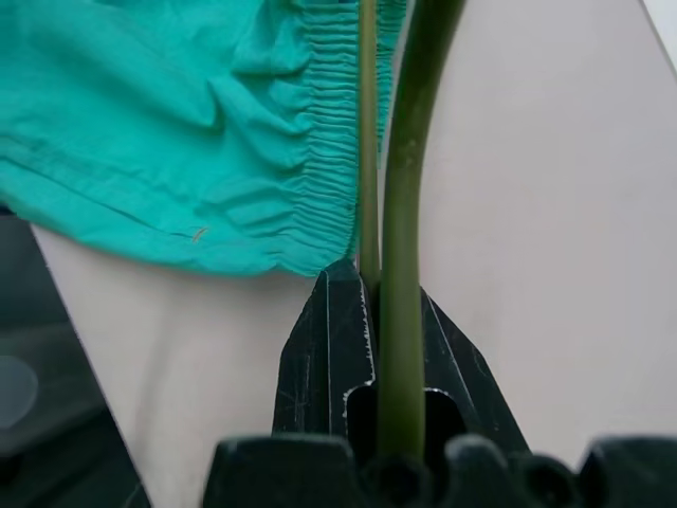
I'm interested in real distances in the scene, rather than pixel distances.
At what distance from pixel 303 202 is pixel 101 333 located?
0.360ft

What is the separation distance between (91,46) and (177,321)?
11.9 centimetres

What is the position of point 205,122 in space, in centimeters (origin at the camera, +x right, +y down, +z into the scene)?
(-4.8, -4.9, 15.4)

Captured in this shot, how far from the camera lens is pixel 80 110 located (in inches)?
6.36

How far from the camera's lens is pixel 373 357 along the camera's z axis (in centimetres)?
6.3

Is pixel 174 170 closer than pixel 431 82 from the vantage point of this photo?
No

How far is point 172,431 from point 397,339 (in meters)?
0.155

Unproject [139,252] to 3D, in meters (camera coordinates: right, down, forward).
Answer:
(-0.079, -0.001, 0.168)

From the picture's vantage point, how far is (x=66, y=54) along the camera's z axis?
0.171 metres

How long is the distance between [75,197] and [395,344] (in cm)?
16.3

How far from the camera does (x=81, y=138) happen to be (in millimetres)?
161

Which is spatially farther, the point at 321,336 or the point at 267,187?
the point at 267,187

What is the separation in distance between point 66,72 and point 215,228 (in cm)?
9.3

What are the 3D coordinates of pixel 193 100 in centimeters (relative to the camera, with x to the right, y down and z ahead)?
(-5.3, -5.8, 15.6)

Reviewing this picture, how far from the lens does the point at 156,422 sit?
0.178 metres

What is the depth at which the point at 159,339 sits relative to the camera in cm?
17.9

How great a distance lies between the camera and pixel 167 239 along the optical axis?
0.528ft

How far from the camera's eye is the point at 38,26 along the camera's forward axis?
0.558 feet

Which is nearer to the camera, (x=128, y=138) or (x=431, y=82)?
(x=431, y=82)

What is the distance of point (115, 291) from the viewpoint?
0.177 meters

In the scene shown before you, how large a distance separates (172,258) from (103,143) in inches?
2.05
